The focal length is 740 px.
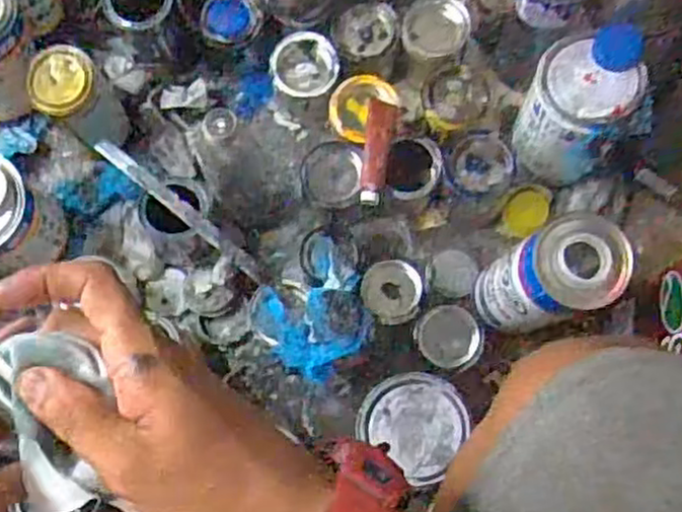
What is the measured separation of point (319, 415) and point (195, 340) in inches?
6.31

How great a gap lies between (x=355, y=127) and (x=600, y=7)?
260 millimetres

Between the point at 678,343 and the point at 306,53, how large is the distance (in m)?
0.473

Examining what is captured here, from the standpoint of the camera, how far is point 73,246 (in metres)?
0.826

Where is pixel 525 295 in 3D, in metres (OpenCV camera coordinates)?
(0.161, 0.036, 0.653)

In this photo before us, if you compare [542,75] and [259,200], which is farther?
[259,200]

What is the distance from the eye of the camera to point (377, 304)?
29.76 inches

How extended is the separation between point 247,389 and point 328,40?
38.5 cm

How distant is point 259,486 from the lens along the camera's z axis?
309 mm

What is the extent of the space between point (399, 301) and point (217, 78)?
32.8cm

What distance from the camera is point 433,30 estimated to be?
0.822 m

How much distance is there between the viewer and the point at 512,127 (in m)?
0.839

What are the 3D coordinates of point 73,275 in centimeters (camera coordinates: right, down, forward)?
(-11.7, 0.9, 31.8)

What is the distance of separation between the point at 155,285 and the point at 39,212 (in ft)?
0.509

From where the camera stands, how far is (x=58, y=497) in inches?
12.73

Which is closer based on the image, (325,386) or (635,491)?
(635,491)

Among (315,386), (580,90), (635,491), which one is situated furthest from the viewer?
(315,386)

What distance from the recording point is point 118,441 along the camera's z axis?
0.301 meters

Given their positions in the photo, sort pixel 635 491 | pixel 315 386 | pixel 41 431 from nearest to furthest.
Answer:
pixel 41 431 → pixel 635 491 → pixel 315 386

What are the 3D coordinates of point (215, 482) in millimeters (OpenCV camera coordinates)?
(-54, 97, 305)

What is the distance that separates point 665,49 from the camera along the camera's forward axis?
0.722 m

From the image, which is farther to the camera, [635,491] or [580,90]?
[580,90]

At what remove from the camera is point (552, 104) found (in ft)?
2.405
